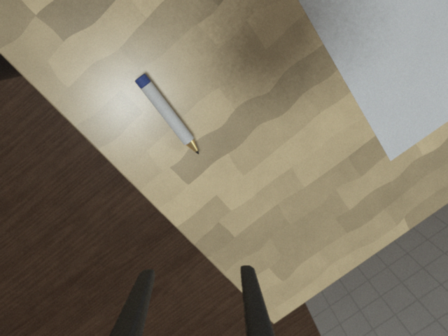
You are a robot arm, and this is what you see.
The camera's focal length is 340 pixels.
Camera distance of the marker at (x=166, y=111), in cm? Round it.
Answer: about 35 cm
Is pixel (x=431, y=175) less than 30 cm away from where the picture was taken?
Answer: nope
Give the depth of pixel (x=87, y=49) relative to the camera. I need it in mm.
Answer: about 330 mm
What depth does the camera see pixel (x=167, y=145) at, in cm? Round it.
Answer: about 37 cm
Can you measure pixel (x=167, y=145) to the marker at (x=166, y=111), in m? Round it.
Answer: about 0.04 m
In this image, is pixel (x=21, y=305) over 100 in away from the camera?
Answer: nope
